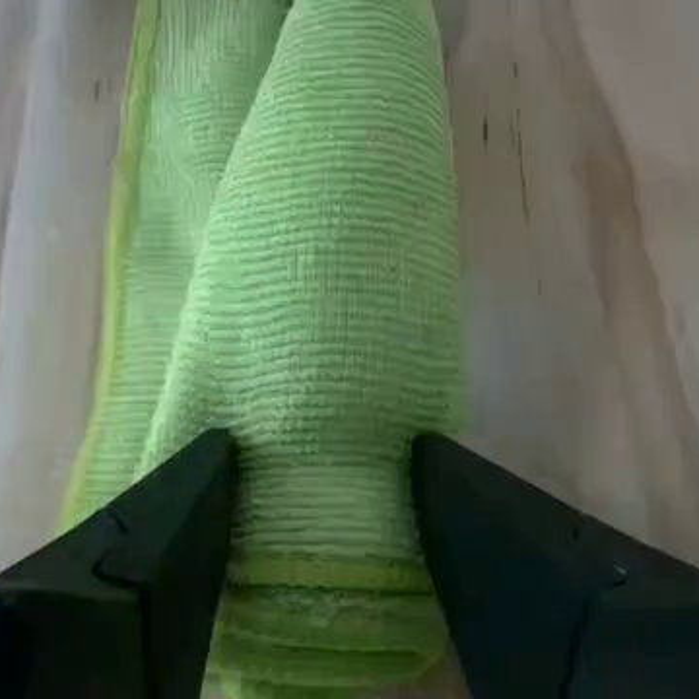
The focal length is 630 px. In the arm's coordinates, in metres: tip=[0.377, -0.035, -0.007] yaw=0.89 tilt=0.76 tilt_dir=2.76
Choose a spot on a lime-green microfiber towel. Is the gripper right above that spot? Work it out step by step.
Lime-green microfiber towel: at (282, 331)
Going straight down, the gripper lands at: (335, 464)
Offset right in the picture ≈ -0.006 m
Offset up in the picture ≈ 0.020 m
Picture right, in the arm's axes = (cos(yaw), sin(yaw)) = (cos(0.89), sin(0.89)) = (0.629, 0.777)
Picture up, in the arm's axes = (-sin(yaw), cos(yaw)) = (-0.777, 0.629)
Move = offset right × picture right + offset up × picture up = -0.006 × (0.629, 0.777) + 0.020 × (-0.777, 0.629) = (-0.019, 0.008) m
Goal = tip + move = (0.377, -0.035) + (-0.019, 0.008) = (0.358, -0.027) m
Length of the move = √((-0.019)² + 0.008²) = 0.021 m
Lined up (within 0.02 m)? 0.021 ≥ 0.02, so no
